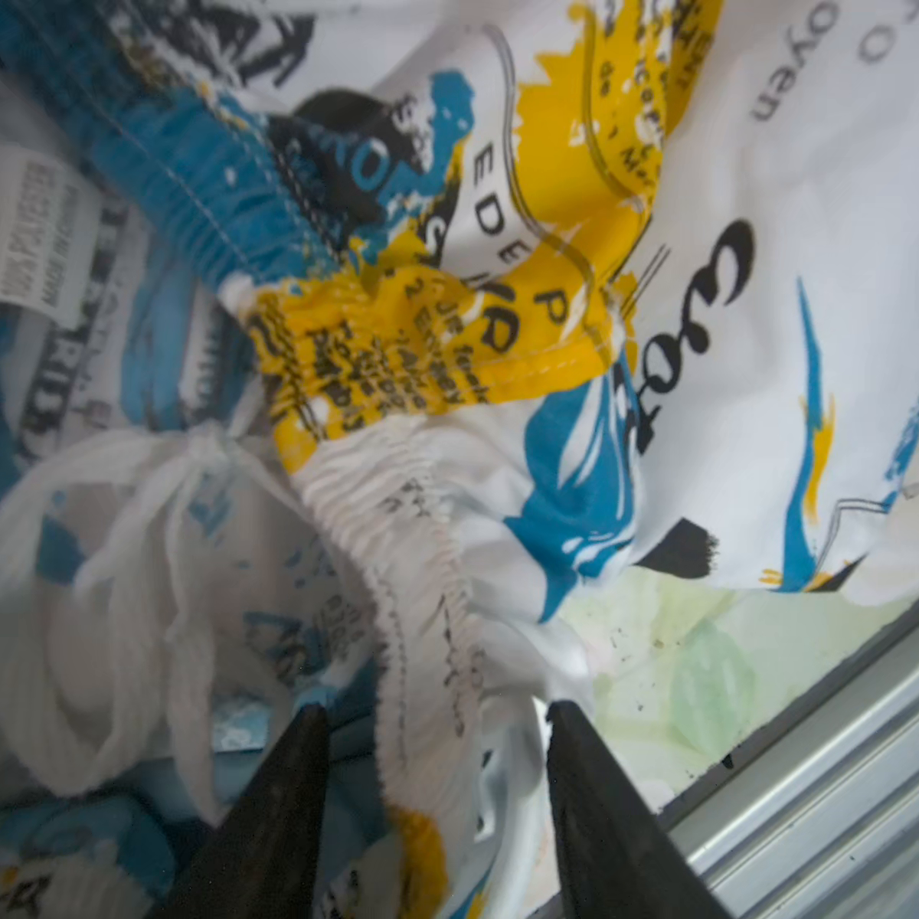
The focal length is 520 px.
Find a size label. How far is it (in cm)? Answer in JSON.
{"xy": [33, 208], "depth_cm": 7.8}
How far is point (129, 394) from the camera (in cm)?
8.4
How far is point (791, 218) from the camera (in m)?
0.10
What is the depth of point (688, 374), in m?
0.11
